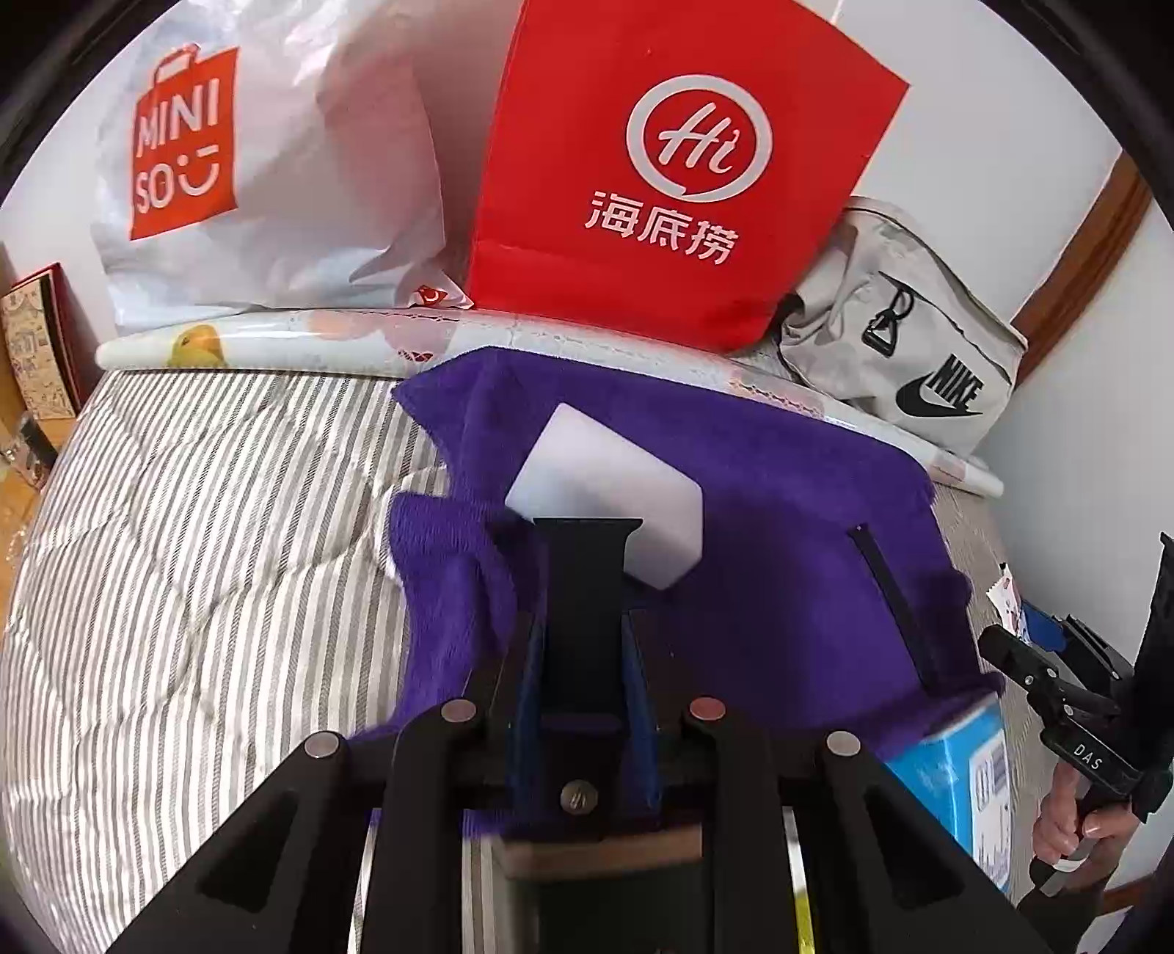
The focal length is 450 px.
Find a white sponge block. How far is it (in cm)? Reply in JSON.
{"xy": [610, 491], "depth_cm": 18.2}
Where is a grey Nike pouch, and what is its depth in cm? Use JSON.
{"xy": [903, 344], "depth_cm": 28.2}
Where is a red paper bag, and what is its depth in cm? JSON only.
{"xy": [676, 168], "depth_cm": 19.8}
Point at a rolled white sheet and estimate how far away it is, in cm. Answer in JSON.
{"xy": [470, 337], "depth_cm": 21.6}
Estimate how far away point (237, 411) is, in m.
0.196
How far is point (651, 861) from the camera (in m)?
0.098
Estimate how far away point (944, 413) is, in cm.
31.5
